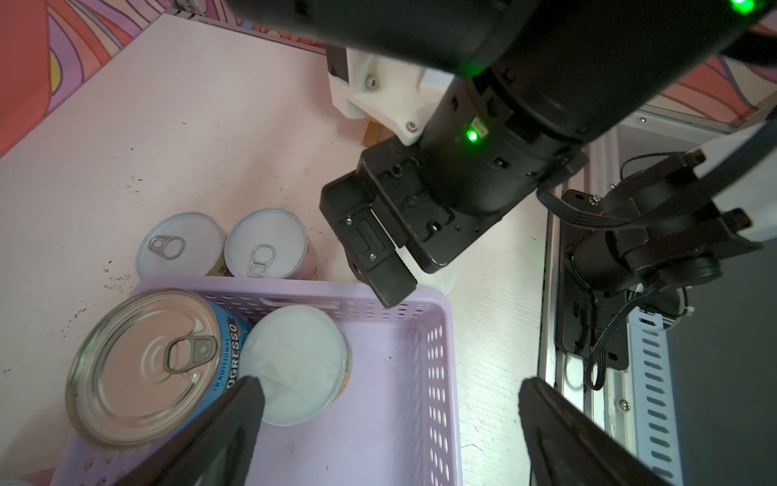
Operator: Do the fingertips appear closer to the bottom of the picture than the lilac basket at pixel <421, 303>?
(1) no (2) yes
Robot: 2
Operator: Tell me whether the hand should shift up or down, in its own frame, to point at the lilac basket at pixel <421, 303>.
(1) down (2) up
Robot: 1
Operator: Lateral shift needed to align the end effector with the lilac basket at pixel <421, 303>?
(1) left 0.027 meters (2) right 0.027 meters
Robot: 2
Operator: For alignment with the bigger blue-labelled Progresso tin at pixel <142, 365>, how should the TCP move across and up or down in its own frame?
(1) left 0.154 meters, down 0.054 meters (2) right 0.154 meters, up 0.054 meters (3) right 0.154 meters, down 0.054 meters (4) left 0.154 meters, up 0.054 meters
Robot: 1
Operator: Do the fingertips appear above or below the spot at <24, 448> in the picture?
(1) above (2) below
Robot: 1
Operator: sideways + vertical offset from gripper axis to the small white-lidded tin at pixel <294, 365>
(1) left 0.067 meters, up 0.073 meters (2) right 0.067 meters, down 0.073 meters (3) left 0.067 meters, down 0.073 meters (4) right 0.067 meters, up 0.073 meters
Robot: 3
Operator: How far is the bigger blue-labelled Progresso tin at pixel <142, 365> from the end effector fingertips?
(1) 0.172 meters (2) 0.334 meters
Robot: 1
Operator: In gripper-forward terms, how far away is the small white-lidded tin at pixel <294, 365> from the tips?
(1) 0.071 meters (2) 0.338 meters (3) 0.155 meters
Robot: 1
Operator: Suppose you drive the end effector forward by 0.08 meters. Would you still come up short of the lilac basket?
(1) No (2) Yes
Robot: 2
